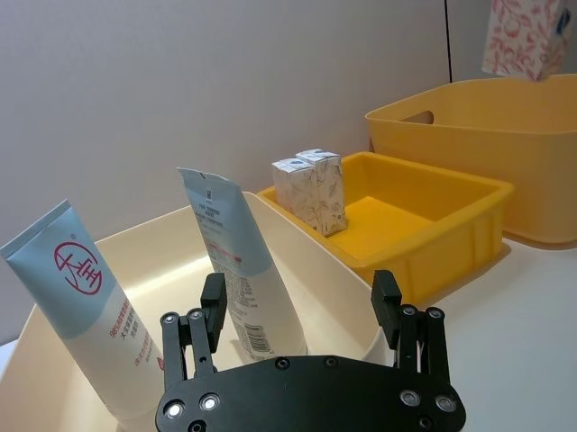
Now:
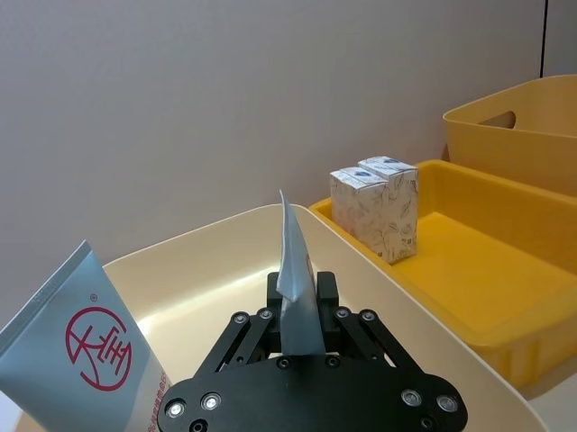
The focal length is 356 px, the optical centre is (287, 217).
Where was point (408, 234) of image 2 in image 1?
[338, 211]
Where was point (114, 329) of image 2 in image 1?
[88, 260]
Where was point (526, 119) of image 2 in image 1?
[443, 116]
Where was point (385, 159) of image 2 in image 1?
[316, 151]
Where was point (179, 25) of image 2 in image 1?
[139, 47]
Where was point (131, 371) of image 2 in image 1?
[101, 289]
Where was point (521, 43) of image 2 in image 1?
[430, 55]
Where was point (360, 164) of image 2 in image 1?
[296, 155]
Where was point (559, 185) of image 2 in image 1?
[446, 163]
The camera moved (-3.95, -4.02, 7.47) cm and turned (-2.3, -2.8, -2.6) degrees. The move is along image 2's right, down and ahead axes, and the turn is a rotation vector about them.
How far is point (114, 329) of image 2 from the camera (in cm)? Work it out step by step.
Same point in image 1: (88, 260)
Lens distortion: small
Without the rotation = (88, 260) rotated by (2.3, 2.8, 2.6) degrees = (110, 236)
Parallax in y = 236 - 329 = -93 px
Pixels from centre = 236 - 217 = 19 px
Depth = (focal length * move down - pixels from centre * move ahead) / parallax = (356 * (-4.02) - 19 * 7.47) / (-93) = (-1431.12 - 141.93) / (-93) = -1573.05 / (-93) = 16.9 cm
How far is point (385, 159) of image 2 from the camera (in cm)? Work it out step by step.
Same point in image 1: (316, 151)
Lens distortion: small
Without the rotation = (316, 151) rotated by (2.3, 2.8, 2.6) degrees = (337, 138)
Parallax in x = 337 - 385 = -48 px
Pixels from centre = 337 - 287 = 50 px
Depth = (focal length * move right - pixels from centre * move ahead) / parallax = (356 * (-3.95) - 50 * 7.47) / (-48) = (-1406.2 - 373.5) / (-48) = -1779.7 / (-48) = 37.1 cm
